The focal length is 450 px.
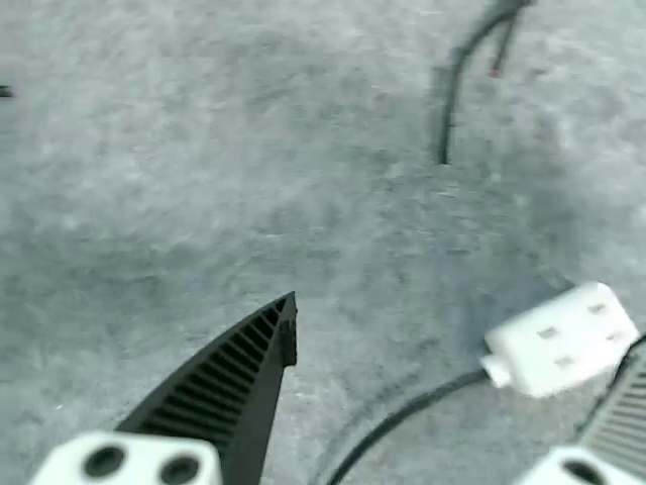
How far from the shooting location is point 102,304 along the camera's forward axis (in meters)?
0.197

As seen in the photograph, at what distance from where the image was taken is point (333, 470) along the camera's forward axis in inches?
7.46

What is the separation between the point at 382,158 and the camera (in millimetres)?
199

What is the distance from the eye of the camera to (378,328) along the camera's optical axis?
19.4 centimetres

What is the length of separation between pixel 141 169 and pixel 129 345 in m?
0.076

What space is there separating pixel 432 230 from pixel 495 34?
0.092 m

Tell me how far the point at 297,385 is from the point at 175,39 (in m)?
0.162

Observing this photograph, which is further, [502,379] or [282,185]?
[282,185]

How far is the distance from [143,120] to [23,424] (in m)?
0.140

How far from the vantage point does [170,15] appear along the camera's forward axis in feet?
0.682

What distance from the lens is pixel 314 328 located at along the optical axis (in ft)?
0.636

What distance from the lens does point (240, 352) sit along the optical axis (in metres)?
0.107

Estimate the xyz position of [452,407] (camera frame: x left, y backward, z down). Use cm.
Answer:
(-5.4, -19.1, 6.9)

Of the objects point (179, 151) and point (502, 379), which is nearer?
point (502, 379)

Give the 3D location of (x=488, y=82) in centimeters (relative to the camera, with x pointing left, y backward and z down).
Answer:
(-7.2, -20.1, -7.0)

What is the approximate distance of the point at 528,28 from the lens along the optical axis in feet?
0.665

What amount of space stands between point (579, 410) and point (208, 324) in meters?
0.159

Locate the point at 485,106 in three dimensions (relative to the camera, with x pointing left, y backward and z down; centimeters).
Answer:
(-7.1, -20.0, -5.9)

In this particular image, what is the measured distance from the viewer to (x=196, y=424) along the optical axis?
8.5 centimetres
